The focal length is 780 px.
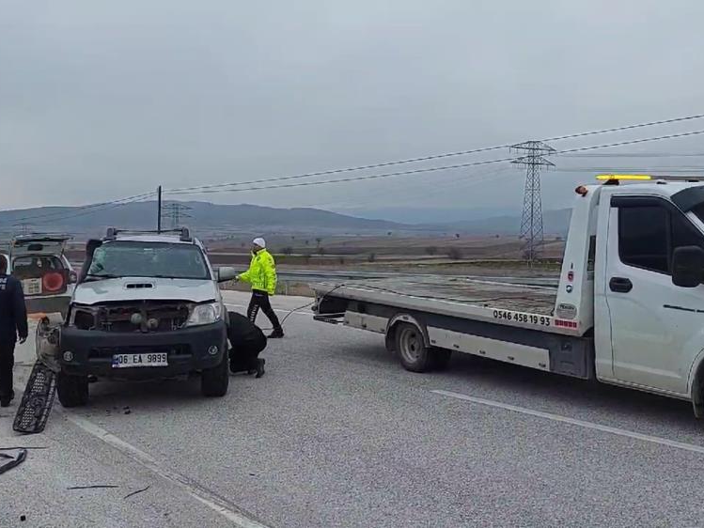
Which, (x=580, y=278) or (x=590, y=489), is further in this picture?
(x=580, y=278)

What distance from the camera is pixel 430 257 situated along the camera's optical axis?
70.4m

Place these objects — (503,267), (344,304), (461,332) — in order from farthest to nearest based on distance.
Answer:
(503,267)
(344,304)
(461,332)

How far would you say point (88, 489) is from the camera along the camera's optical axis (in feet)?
17.9

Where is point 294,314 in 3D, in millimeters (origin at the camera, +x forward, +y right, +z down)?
(16909, -1241, 1087)

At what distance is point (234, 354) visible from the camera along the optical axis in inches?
381

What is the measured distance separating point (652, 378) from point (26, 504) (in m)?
5.20

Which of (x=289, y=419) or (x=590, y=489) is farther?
(x=289, y=419)

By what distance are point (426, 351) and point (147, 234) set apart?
13.3ft

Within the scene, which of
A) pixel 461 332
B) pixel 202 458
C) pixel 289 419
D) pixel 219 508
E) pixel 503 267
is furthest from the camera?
pixel 503 267

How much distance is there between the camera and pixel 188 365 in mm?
7848

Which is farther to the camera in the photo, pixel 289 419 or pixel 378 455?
pixel 289 419

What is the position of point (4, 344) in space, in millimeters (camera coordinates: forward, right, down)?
(7744, -3515, 813)

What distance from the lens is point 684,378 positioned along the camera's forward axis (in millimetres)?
6789

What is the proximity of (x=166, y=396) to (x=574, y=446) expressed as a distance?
173 inches

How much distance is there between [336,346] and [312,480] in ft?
21.1

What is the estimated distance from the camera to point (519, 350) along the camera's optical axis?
8283 millimetres

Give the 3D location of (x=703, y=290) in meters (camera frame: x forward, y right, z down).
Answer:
(6.63, 2.88, 0.22)

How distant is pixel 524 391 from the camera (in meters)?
8.72

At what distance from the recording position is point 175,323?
798 centimetres

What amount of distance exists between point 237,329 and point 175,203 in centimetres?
5630

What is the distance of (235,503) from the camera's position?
204 inches

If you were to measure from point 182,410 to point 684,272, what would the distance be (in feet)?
15.9
